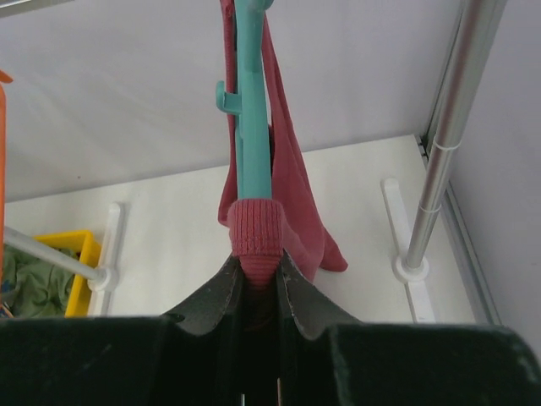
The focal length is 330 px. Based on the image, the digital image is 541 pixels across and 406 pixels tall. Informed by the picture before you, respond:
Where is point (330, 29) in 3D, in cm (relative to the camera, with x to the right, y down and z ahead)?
(9.6, -28.0, 52.2)

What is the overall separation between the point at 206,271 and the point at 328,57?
1.534ft

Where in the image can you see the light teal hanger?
[251,127]

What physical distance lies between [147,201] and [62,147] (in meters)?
0.218

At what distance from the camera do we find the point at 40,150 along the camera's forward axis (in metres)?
0.740

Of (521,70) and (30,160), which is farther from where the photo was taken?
(30,160)

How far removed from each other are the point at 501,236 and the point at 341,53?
39.2 cm

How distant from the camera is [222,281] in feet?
0.326

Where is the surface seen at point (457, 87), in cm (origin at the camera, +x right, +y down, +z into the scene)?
(13.1, -8.3, 23.0)

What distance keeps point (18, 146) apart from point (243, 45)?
0.814m

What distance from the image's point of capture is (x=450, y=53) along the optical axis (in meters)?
0.557

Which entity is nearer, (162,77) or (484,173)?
(484,173)

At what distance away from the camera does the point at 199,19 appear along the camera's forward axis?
19.69 inches

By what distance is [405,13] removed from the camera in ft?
1.651

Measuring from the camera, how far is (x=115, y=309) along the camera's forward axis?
0.684 meters

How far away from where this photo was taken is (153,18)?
1.624 feet

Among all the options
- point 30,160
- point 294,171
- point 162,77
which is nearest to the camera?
point 294,171

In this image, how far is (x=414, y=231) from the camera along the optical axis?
44.6 centimetres
